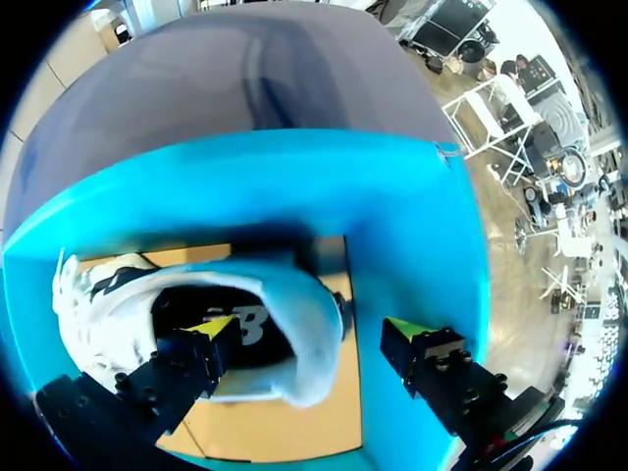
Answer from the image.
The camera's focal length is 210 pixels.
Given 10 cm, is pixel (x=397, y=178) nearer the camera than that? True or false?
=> True
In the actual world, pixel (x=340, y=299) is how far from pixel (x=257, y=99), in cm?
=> 24.2
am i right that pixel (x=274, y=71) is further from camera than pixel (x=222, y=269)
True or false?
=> True
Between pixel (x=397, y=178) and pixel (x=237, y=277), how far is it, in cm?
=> 7.7
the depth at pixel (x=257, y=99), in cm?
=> 20.1
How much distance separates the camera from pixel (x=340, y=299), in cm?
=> 18.2
